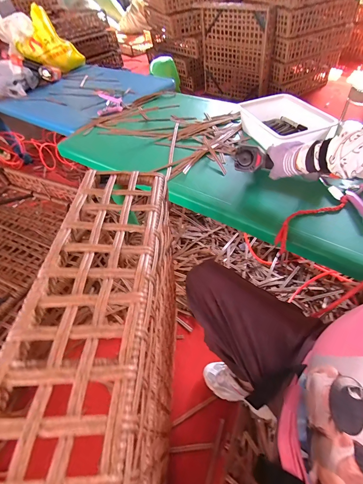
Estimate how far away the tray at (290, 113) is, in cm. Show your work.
Endpoints: (245, 133), (336, 118)
Real span ≈ 29.6 cm
Apparent span = sqrt((336 - 245)^2 + (133 - 118)^2) = 92 px
Focal length ≈ 240 px
Distance = focal length * real span / apparent span = 240 * 29.6 / 92 = 77.2 cm
